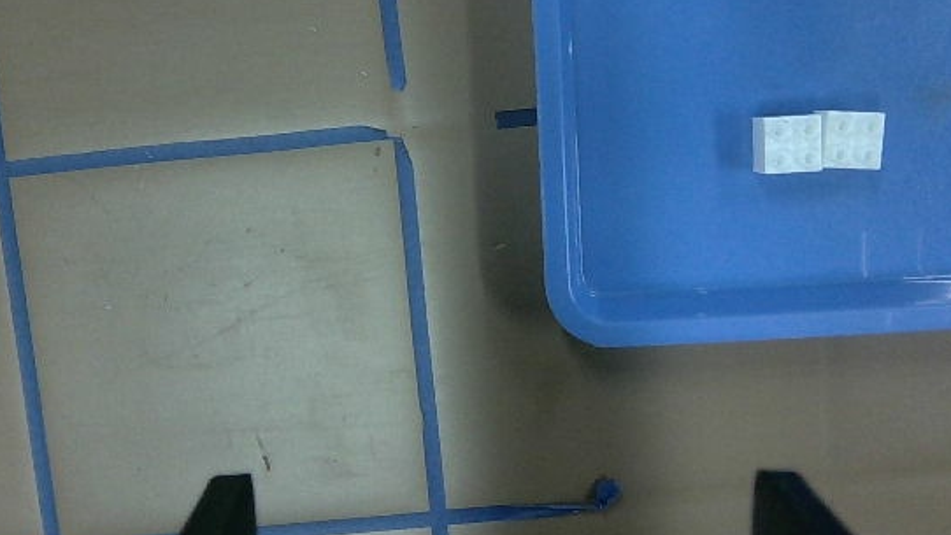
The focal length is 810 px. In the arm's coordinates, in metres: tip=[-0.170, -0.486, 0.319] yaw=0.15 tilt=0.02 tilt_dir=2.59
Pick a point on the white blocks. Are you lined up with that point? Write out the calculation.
White blocks: at (822, 141)
Where the gripper would land: (475, 235)
Gap right in the image ≈ 0.194 m
Gap up in the image ≈ 0.055 m
Image right, in the arm's axes = (cos(yaw), sin(yaw)) = (cos(0.15), sin(0.15)) = (0.989, 0.149)
Image up, in the arm's axes = (-sin(yaw), cos(yaw)) = (-0.149, 0.989)
Move = gap right × image right + gap up × image up = 0.194 × (0.989, 0.149) + 0.055 × (-0.149, 0.989) = (0.184, 0.083) m
Target = tip + move = (-0.170, -0.486) + (0.184, 0.083) = (0.014, -0.403) m
Length of the move = √(0.184² + 0.083²) = 0.202 m
Lined up (within 0.02 m)? 0.202 ≥ 0.02, so no
